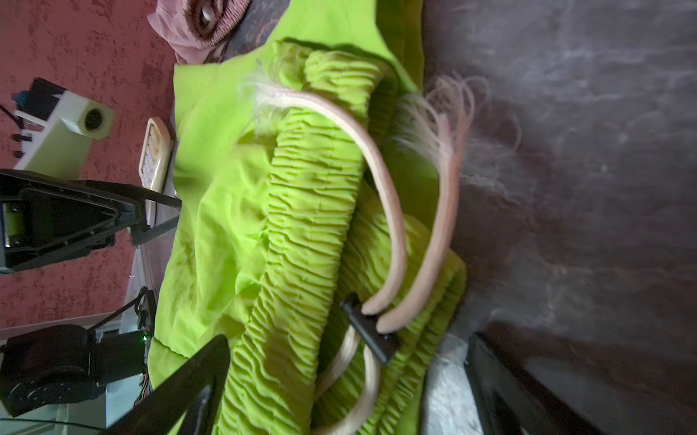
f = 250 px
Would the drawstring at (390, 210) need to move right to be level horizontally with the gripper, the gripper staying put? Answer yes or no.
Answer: no
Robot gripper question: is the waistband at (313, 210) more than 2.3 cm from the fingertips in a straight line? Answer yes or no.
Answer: yes
